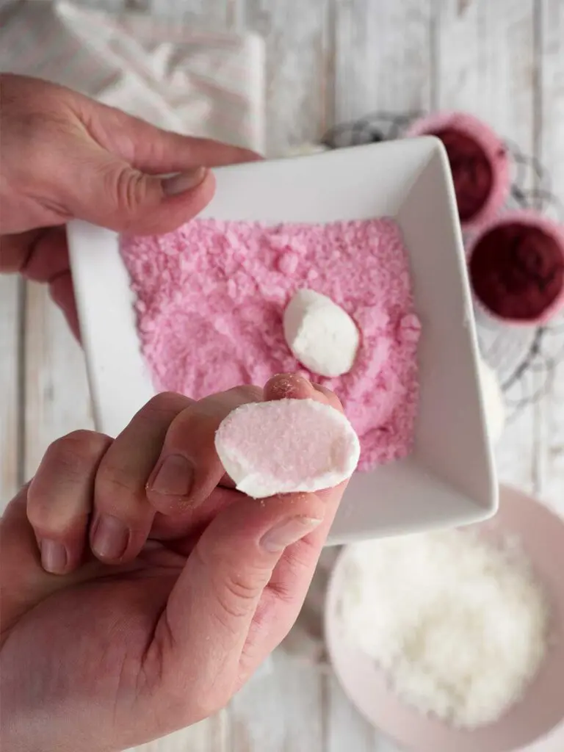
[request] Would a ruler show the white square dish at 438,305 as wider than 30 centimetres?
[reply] no
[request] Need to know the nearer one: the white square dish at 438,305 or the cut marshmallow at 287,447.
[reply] the cut marshmallow
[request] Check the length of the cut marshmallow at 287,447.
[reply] 3.9 centimetres
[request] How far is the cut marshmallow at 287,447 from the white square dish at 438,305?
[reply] 13.5 centimetres
